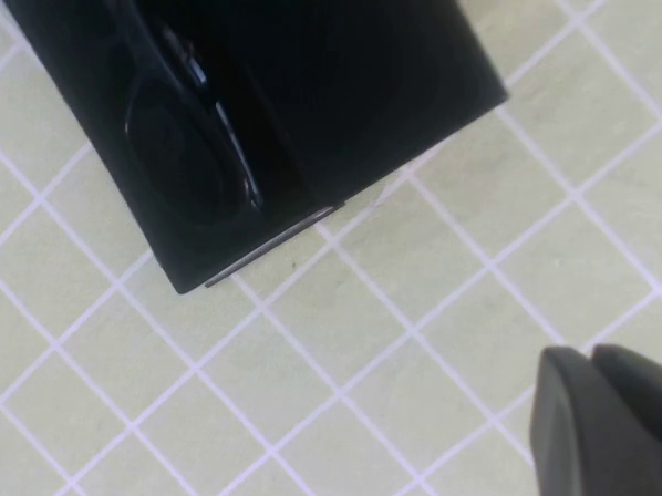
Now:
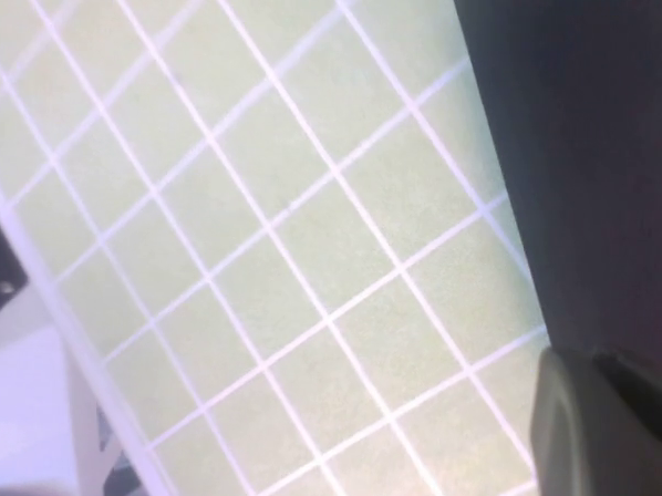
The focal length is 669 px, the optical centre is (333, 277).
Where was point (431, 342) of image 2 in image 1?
[81, 264]
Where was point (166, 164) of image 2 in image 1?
out of view
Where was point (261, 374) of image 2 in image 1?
out of view
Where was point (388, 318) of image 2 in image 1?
[37, 249]
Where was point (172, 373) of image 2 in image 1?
out of view
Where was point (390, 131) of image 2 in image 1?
[3, 68]
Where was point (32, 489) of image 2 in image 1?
out of view
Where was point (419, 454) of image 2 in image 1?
[90, 371]
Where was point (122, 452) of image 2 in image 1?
out of view
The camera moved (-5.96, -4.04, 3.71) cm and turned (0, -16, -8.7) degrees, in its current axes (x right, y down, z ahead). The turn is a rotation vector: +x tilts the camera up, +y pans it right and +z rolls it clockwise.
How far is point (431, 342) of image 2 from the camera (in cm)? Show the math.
Same point in image 1: (81, 264)
Lens distortion: small
Without the rotation = (81, 264) rotated by (0, 16, 8.7) degrees = (283, 243)
Shift in x = 283 - 431 = -148 px
Pixels from centre = 283 - 333 = -50 px
Depth = (focal length × move right - pixels from centre × move ahead) / shift = (669 × (-5.96) - (-50) × 3.71) / (-148) = (-3987.24 - (-185.5)) / (-148) = -3801.74 / (-148) = 25.7 cm
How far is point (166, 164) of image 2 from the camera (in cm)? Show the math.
Same point in image 1: out of view, so can't triangulate
Depth by eye ≈ 30.0 cm
